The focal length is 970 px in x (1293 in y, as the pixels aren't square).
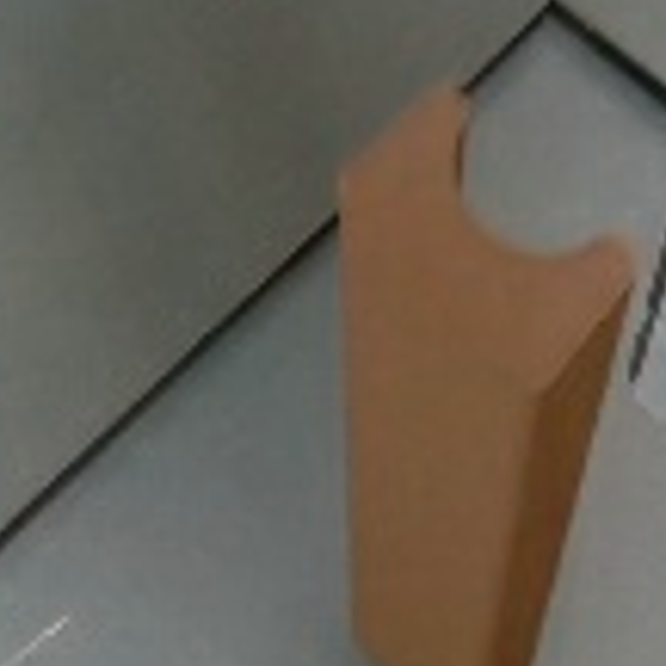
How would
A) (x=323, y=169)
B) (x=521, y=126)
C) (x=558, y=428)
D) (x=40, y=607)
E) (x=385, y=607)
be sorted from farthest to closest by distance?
(x=521, y=126)
(x=323, y=169)
(x=40, y=607)
(x=385, y=607)
(x=558, y=428)

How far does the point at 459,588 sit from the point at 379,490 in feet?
0.083

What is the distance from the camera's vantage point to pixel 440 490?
0.637 ft

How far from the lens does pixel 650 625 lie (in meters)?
0.290

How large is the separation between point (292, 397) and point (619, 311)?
0.180 metres

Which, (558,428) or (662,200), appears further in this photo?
(662,200)

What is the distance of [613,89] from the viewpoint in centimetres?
39.3

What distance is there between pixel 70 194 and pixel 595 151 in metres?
0.200

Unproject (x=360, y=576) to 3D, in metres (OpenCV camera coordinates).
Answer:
(0.008, 0.048, 0.257)

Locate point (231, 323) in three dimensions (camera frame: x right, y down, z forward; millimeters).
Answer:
(-36, -3, 345)

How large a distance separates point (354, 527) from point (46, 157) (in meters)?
0.136

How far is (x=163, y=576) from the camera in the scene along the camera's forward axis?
0.994 feet

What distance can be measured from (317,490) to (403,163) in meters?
0.155

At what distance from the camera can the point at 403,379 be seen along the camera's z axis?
185 millimetres

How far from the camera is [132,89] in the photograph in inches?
12.47

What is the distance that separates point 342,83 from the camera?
35.6 centimetres

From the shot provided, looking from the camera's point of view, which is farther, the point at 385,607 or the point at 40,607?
the point at 40,607

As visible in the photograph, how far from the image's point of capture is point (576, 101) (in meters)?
0.391

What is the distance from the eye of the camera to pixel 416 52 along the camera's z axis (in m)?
0.372

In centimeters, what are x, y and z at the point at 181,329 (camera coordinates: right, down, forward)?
(-5.0, -0.1, 32.9)

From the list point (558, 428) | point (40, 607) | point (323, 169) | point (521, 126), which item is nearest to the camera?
point (558, 428)

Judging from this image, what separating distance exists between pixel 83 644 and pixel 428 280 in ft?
0.581
